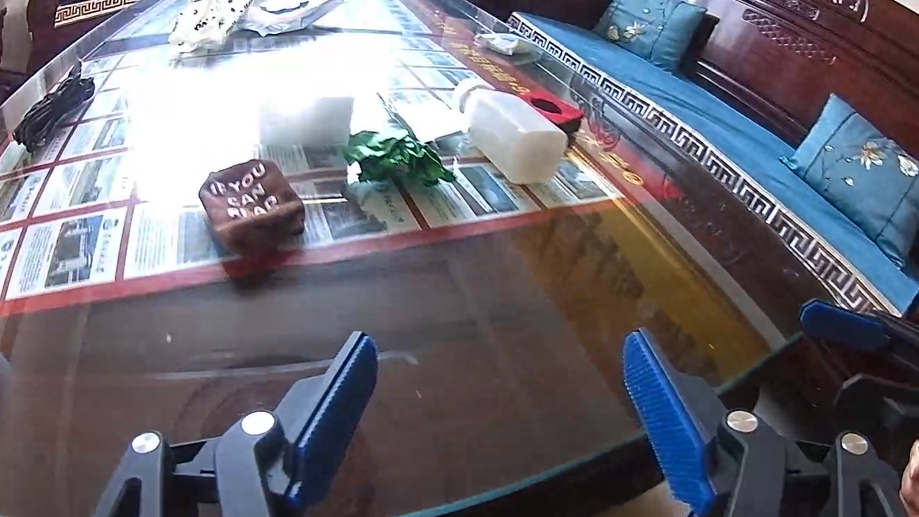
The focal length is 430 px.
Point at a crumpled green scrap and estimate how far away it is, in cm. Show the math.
Location: (395, 162)
Edge pixels: (342, 154), (442, 162)
Size in the image = sqrt((442 - 342)^2 + (162 - 154)^2) = 100 px
Physical size: about 7.4 cm
Depth = focal length * physical size / size in the image = 430 * 7.4 / 100 = 31.8 cm
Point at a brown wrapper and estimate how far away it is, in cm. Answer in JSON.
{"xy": [251, 202], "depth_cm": 24.3}
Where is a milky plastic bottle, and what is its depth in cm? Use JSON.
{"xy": [514, 136], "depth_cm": 34.0}
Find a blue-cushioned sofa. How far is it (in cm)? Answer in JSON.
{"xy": [742, 111], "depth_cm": 138.2}
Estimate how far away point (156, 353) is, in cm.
15.5
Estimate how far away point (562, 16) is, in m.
1.792
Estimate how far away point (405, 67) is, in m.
0.543
